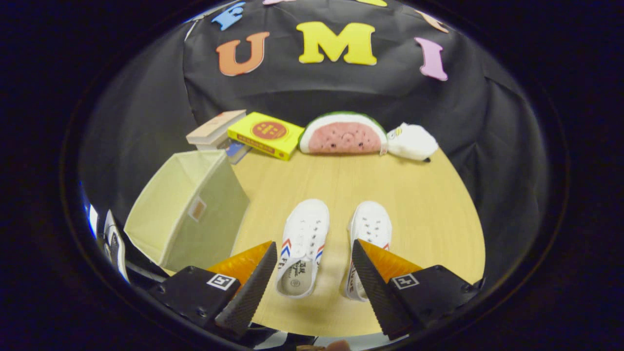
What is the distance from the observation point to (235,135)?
49.9 centimetres

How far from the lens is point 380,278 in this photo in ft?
0.244

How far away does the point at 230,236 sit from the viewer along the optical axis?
29.1 cm

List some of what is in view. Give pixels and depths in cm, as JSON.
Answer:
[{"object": "watermelon-slice plush", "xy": [344, 135], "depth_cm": 47.3}, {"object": "yellow book", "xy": [265, 135], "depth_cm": 52.0}, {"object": "pale yellow fabric storage box", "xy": [187, 210], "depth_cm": 17.7}, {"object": "white plush", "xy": [412, 142], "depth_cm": 43.9}, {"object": "table", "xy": [429, 204], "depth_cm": 33.7}]

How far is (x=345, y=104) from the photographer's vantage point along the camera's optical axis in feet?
2.183

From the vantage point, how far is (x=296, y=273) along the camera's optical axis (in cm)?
20.1

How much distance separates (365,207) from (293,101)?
0.670 metres

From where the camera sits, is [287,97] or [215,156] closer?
[215,156]

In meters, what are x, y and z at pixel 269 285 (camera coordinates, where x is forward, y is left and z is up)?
(0.215, 0.087, -0.227)

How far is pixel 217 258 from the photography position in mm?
229

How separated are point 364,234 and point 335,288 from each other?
128 mm

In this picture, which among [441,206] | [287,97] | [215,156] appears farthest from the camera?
[287,97]

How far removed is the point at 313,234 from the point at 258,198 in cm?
21.7

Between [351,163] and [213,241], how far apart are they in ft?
1.519

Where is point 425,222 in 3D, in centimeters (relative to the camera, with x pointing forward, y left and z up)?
(29.7, -26.2, -12.1)

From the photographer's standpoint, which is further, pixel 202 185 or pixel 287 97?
pixel 287 97

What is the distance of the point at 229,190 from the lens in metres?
0.303

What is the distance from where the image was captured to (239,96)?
26.38 inches
